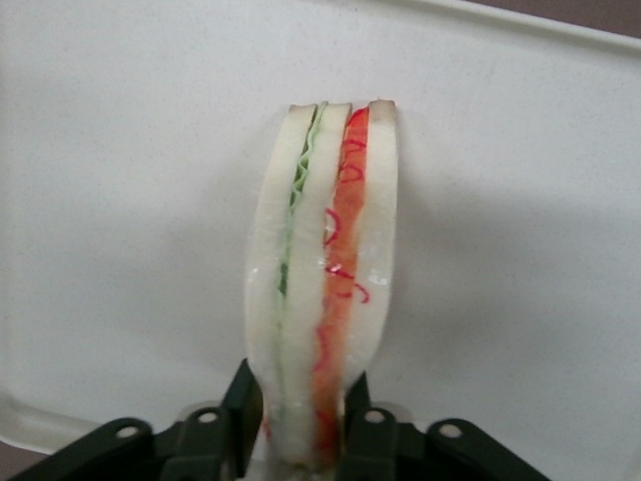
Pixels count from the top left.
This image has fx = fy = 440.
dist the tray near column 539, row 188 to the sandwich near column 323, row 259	0.12 m
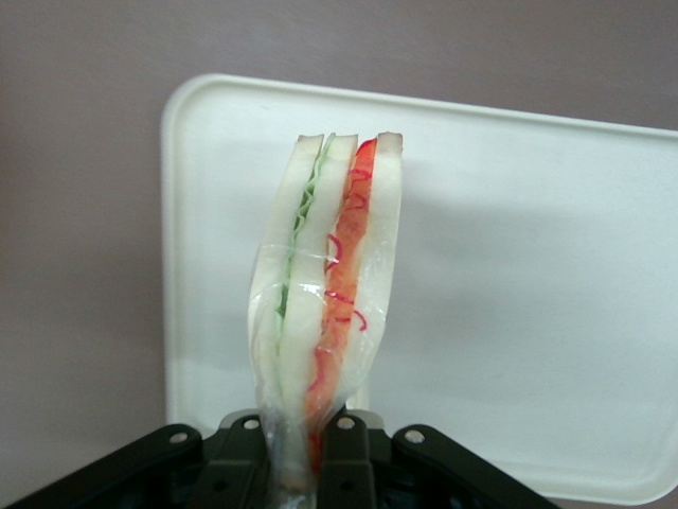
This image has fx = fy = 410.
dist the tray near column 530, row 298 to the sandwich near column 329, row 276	0.20 m
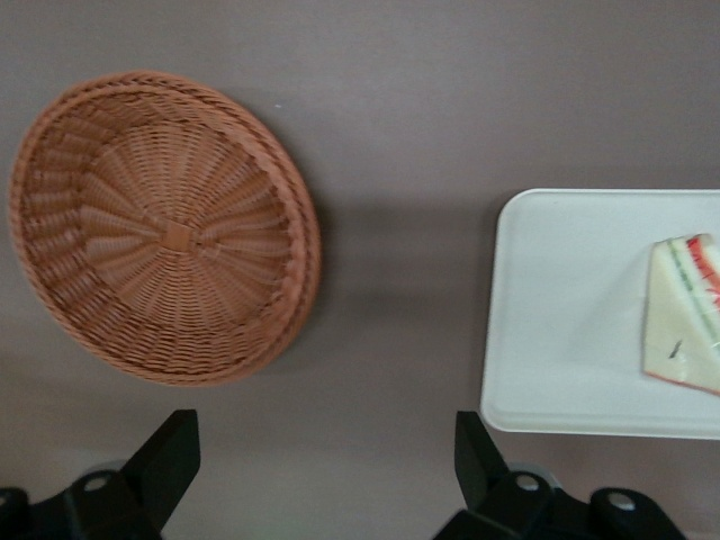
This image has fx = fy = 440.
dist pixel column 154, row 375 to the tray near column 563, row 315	0.42 m
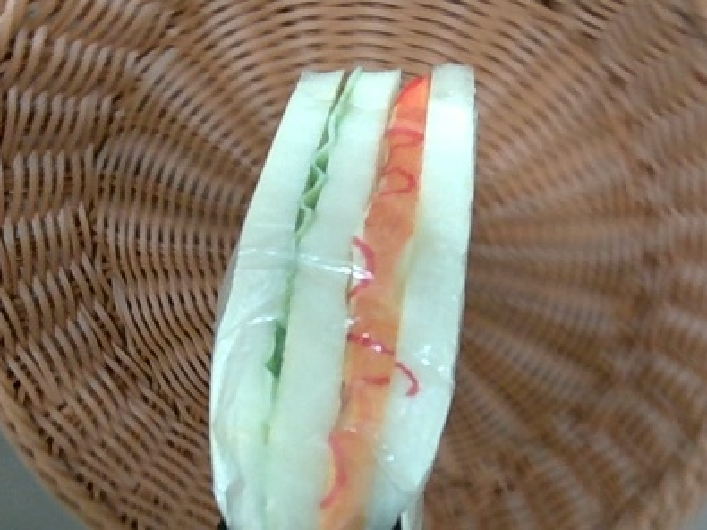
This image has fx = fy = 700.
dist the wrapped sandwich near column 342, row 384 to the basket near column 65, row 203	0.18 m
